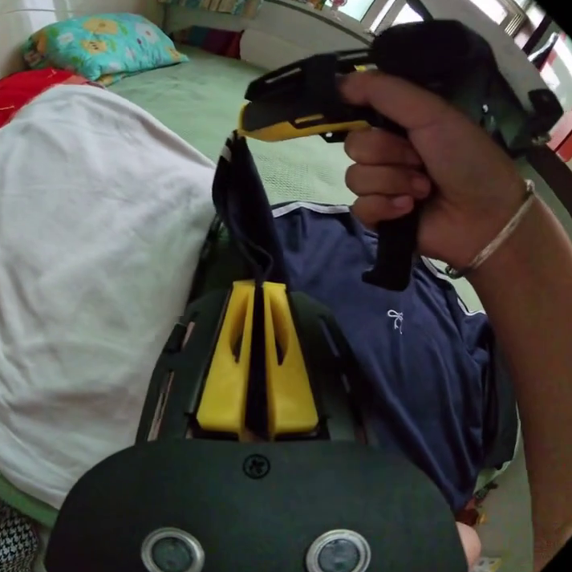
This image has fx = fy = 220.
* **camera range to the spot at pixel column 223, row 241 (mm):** 242
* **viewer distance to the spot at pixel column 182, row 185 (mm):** 211
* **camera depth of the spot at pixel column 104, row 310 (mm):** 135
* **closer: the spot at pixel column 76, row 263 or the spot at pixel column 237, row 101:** spot at pixel column 76, row 263
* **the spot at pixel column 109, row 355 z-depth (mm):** 129
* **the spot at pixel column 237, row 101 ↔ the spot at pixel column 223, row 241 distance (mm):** 583
